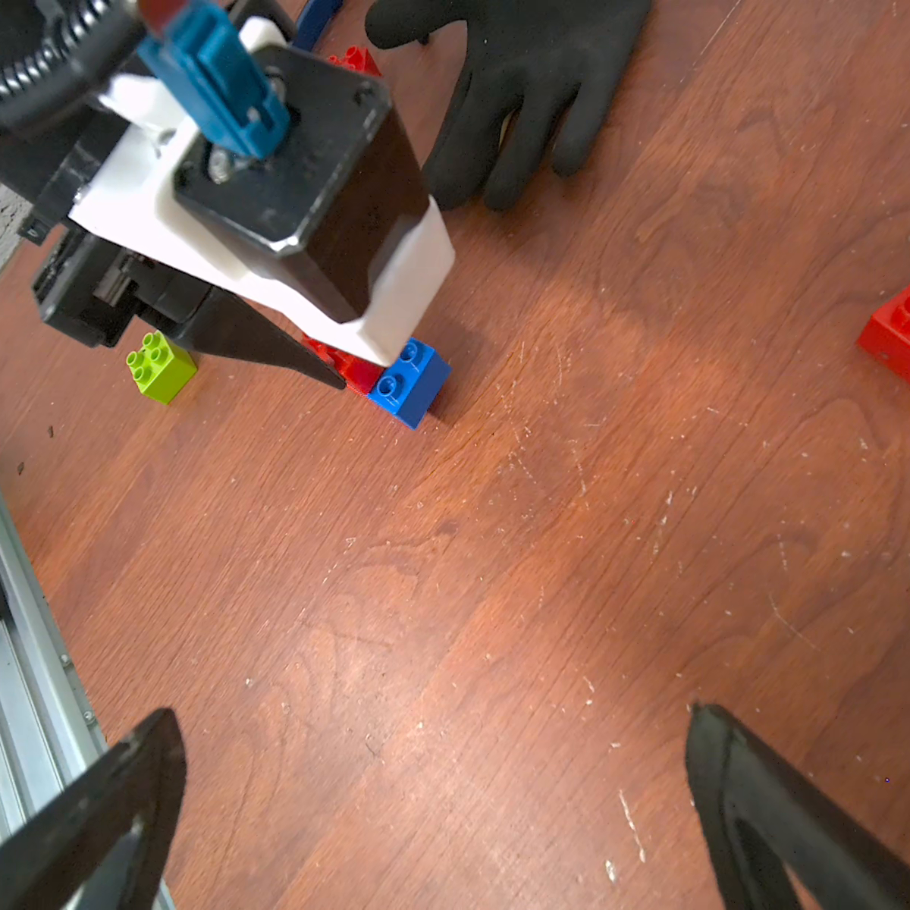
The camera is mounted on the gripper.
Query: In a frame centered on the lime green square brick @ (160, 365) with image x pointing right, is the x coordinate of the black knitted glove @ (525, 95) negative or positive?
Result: Positive.
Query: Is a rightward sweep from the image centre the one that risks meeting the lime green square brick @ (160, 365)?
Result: No.
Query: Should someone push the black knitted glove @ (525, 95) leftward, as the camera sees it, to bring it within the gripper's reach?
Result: Yes.
